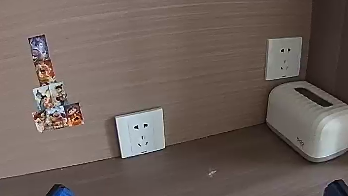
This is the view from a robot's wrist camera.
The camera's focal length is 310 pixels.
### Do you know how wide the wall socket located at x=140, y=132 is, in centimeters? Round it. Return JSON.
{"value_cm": 9}

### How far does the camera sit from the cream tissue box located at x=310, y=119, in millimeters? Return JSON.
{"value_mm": 504}

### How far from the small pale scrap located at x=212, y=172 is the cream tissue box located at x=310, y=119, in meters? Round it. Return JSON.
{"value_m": 0.19}

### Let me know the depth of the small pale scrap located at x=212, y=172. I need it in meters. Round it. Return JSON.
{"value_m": 0.51}

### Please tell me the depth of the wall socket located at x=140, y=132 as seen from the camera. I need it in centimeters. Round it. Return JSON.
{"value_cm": 54}

